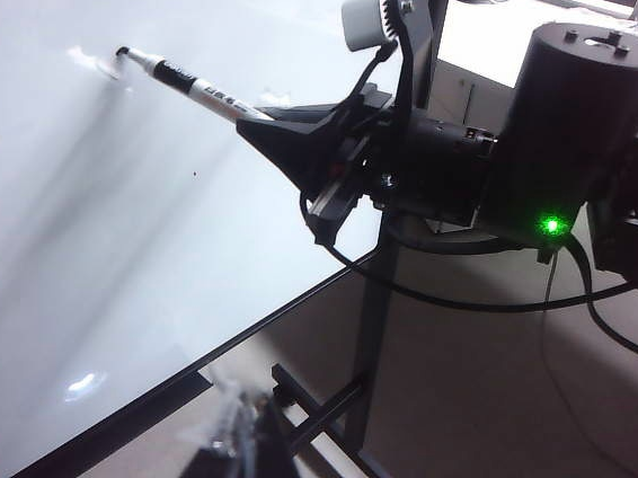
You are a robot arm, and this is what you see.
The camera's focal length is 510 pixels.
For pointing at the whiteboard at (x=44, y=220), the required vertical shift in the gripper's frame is down.
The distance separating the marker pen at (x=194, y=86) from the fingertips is 27.1 cm.
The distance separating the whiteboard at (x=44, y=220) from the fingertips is 32.9 cm.
